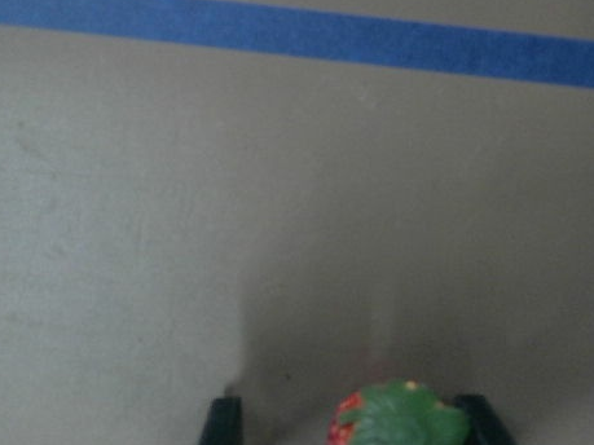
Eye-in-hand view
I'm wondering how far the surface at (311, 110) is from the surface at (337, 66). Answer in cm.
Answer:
around 1.1cm
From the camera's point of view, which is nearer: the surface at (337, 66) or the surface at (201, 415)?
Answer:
the surface at (337, 66)
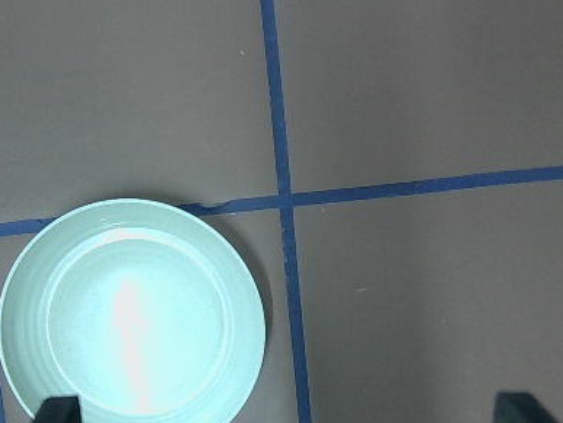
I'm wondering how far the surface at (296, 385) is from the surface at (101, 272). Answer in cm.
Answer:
around 17.3cm
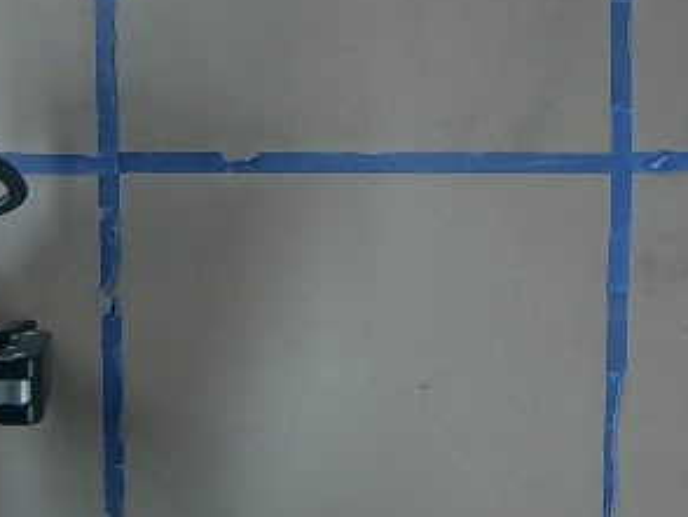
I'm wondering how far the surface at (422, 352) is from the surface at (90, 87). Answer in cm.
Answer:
around 20.1cm
